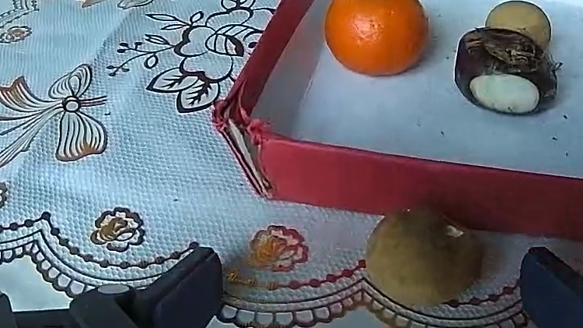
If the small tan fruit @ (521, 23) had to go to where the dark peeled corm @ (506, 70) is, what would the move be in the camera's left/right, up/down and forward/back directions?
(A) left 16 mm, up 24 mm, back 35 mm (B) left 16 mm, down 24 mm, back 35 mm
(B)
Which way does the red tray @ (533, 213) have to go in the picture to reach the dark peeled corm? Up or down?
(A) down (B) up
(B)
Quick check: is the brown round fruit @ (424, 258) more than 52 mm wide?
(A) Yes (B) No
(B)
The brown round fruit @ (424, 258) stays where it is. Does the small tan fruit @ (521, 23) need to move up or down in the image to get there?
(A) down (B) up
(A)
